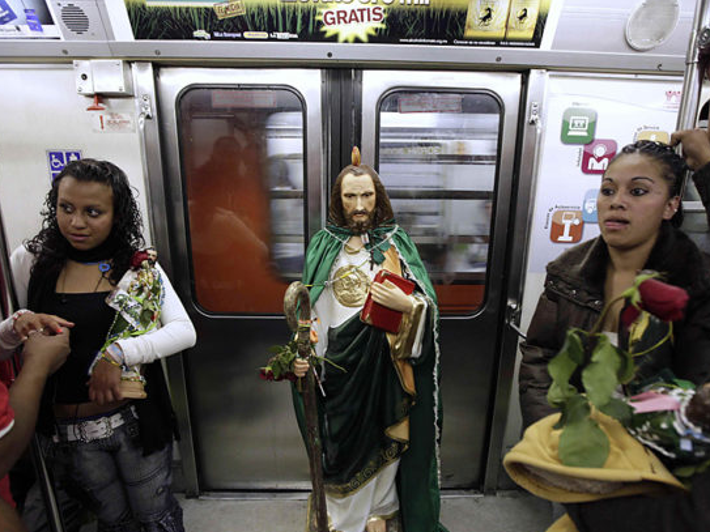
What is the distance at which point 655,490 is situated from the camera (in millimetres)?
771

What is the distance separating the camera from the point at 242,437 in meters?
2.75

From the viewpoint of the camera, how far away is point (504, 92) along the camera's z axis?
2.37 m

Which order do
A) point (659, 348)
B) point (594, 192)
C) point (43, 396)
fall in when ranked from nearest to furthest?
point (659, 348) < point (43, 396) < point (594, 192)

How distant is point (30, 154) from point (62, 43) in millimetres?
617

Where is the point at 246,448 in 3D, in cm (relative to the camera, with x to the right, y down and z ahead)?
(-73, 124, 277)

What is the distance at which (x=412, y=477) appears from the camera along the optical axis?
6.96ft

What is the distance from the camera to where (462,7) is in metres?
2.07

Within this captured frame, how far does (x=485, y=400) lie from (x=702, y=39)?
7.08ft

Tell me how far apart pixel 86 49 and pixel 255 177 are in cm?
101

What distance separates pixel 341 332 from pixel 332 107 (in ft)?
4.16

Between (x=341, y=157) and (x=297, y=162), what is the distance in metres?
0.26

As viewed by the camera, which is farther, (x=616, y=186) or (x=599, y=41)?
(x=599, y=41)

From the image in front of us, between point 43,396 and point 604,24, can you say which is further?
point 604,24

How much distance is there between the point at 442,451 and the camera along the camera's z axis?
2.76 metres

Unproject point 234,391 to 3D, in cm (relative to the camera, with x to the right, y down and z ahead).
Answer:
(-78, 82, 268)

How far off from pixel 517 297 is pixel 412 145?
112 cm

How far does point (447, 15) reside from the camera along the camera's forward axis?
2.10 m

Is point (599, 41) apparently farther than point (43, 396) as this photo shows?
Yes

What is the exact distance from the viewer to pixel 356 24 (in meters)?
2.13

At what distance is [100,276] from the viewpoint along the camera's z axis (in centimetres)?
165

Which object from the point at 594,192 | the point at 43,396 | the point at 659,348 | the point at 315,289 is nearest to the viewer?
the point at 659,348

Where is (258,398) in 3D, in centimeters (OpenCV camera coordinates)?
(-63, 86, 268)
